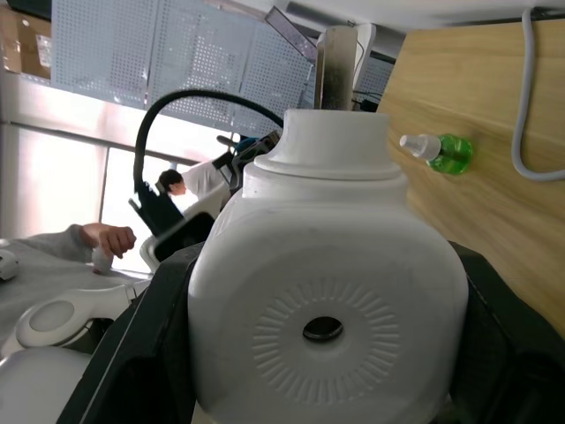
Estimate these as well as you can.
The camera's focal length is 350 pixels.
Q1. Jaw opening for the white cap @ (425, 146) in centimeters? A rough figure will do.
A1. To grasp the white cap @ (425, 146), the gripper must open about 3 centimetres.

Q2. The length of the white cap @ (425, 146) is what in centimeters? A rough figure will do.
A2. Measured along its longest side, the white cap @ (425, 146) is about 4 centimetres.

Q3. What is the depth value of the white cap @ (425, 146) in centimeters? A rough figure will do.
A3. The white cap @ (425, 146) lies at roughly 39 centimetres from the camera.

